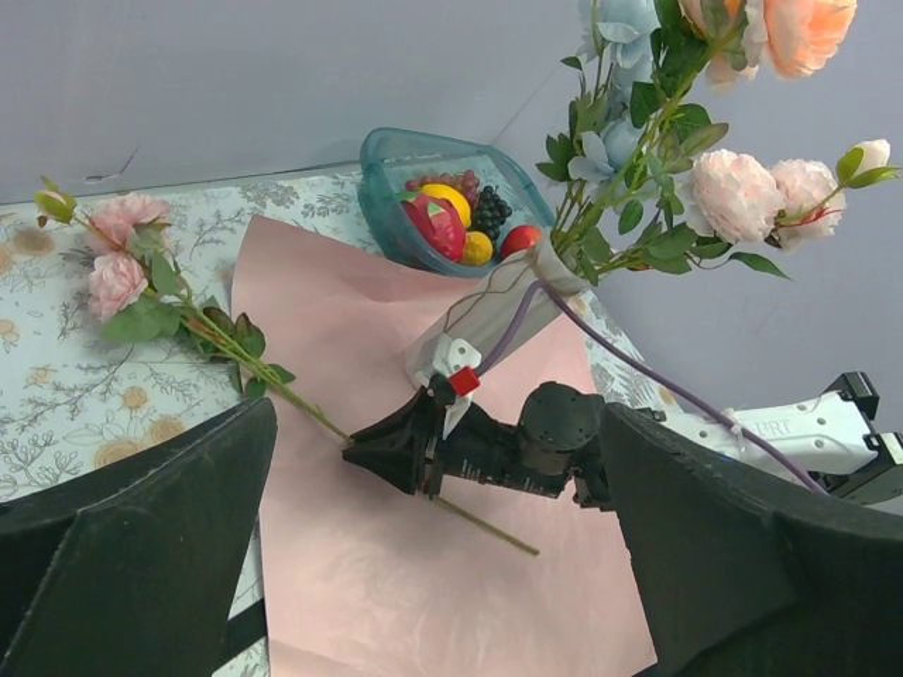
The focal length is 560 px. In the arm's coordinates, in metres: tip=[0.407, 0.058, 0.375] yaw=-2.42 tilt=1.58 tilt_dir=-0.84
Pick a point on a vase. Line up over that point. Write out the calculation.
Vase: pixel (477, 318)
Going straight down, the gripper lands at: (143, 645)
Offset right in the image ~ 0.196 m
Offset up in the image ~ 0.304 m
Image right, in the arm's axes = (cos(yaw), sin(yaw)) = (cos(-2.42), sin(-2.42)) = (-0.751, -0.661)
Image up, in the arm's axes = (-sin(yaw), cos(yaw)) = (0.661, -0.751)
Move = offset right * image right + offset up * image up = 0.196 * (-0.751, -0.661) + 0.304 * (0.661, -0.751) = (0.054, -0.358) m
New position = tip + move = (0.407, 0.058) + (0.054, -0.358) = (0.461, -0.300) m
Distance to move = sqrt(0.054**2 + (-0.358)**2) = 0.362 m
Lined up before the move (within 0.02 m)? 0.362 >= 0.02, so no
